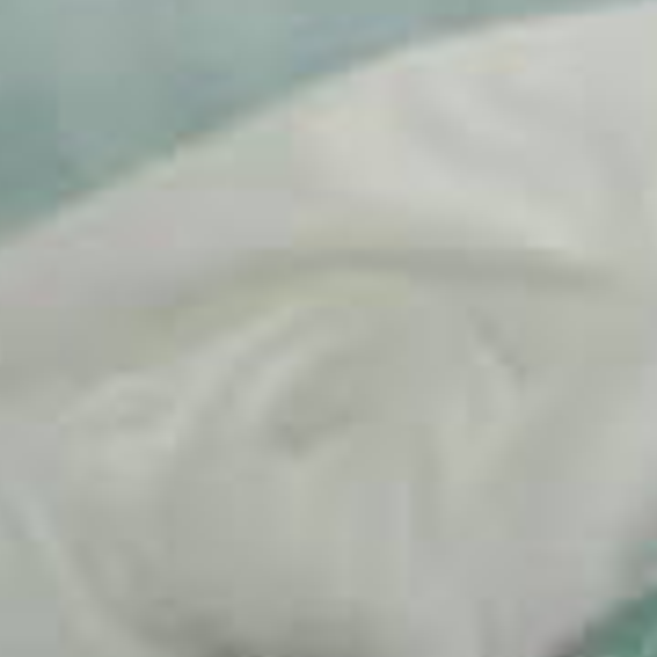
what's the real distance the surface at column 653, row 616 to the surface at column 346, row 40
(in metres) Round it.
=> approx. 0.25m
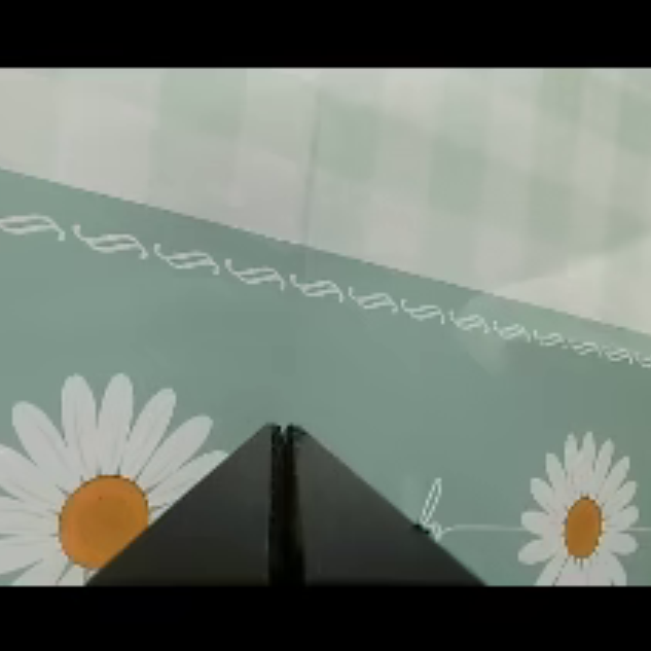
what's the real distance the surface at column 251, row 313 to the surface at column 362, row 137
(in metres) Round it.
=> approx. 0.11m
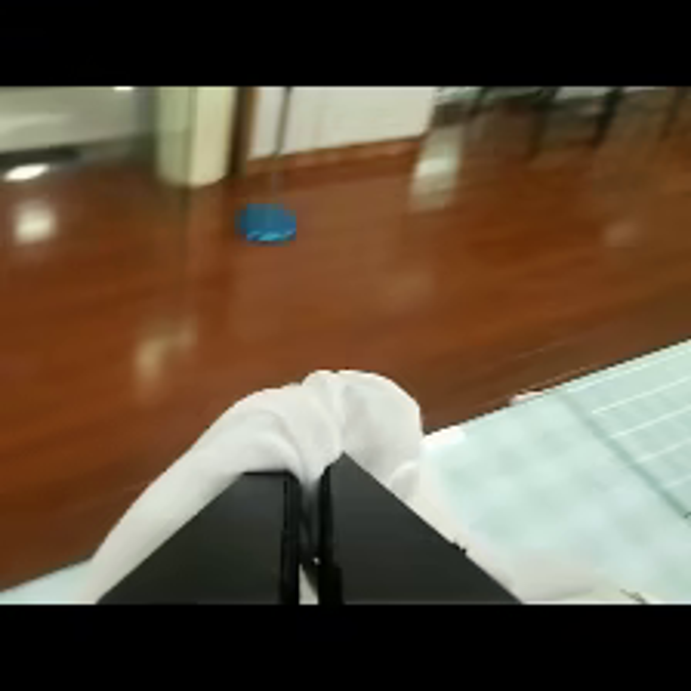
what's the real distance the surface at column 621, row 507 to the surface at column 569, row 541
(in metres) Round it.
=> approx. 0.10m
